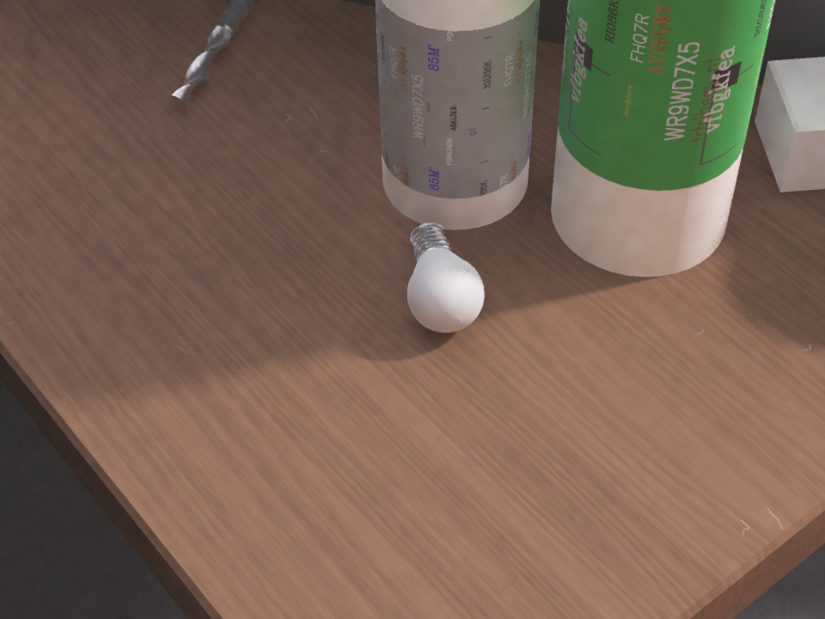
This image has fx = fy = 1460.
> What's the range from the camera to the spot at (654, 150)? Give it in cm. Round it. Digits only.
44
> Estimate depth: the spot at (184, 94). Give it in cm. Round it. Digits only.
53
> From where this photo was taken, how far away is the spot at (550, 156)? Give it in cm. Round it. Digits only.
52
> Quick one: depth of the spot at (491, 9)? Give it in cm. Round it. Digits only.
43
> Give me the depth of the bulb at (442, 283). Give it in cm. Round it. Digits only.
45
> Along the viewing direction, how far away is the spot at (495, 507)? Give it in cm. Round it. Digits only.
42
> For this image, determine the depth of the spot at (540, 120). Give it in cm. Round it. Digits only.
53
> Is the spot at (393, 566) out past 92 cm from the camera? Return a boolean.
False
